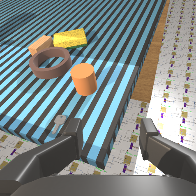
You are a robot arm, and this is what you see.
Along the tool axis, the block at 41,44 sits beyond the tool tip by 33.1 cm.
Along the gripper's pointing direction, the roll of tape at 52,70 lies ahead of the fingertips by 24.8 cm.
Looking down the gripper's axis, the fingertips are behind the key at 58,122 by 14.6 cm.
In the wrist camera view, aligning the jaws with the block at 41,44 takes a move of 17.8 cm left and 2.8 cm up.
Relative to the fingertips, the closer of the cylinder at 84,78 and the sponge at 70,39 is the cylinder.
